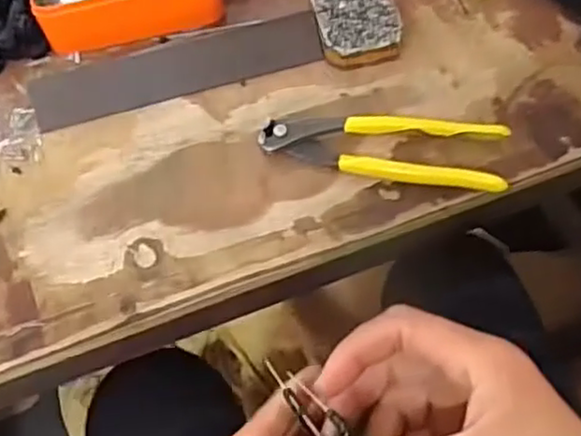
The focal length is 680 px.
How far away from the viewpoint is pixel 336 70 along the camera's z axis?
0.504 metres

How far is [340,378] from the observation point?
11.51 inches

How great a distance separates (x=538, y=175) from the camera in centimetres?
44.7

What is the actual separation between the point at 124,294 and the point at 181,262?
0.040 meters

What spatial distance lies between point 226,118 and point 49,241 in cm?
15.0

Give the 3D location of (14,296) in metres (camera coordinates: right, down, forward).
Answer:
(-0.176, 0.050, 0.438)

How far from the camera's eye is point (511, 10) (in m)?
0.515

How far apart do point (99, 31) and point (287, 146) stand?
0.189 metres

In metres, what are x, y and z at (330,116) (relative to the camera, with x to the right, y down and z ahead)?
(0.029, -0.073, 0.485)

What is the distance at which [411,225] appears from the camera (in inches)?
17.48

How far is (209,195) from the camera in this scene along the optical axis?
0.465 metres

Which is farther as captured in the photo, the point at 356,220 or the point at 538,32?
the point at 538,32

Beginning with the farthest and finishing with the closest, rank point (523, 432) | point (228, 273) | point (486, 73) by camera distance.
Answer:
point (486, 73) → point (228, 273) → point (523, 432)

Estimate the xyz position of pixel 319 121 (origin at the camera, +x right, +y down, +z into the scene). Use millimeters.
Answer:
(21, -69, 481)

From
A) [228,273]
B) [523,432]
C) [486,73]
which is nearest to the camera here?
[523,432]

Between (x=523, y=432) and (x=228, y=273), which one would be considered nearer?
(x=523, y=432)

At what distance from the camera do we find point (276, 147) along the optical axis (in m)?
0.470

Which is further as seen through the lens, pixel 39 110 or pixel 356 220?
pixel 39 110

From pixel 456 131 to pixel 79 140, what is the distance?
26.9cm

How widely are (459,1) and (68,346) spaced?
0.382 metres

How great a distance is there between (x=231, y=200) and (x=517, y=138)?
0.199m

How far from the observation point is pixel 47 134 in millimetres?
502

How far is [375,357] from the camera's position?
291 mm
